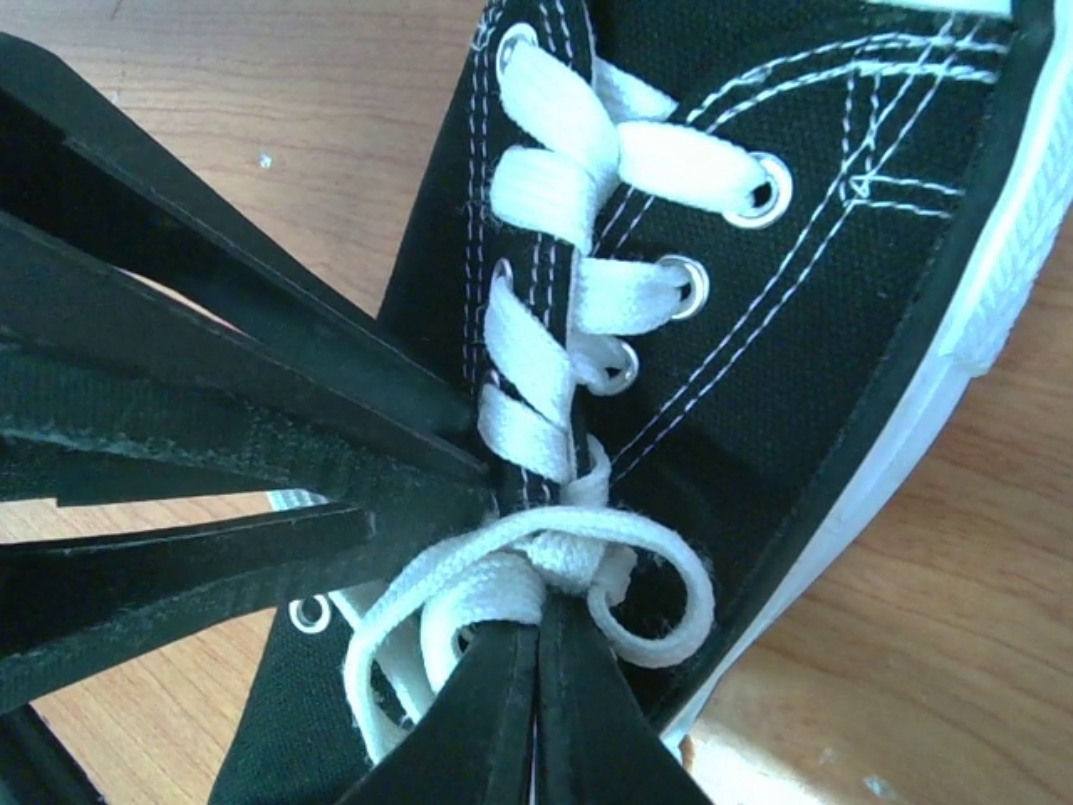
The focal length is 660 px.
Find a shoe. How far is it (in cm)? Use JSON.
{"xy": [777, 217], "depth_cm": 8.3}
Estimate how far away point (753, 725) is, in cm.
11.0
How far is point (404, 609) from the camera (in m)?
0.089
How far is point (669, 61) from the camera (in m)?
0.086
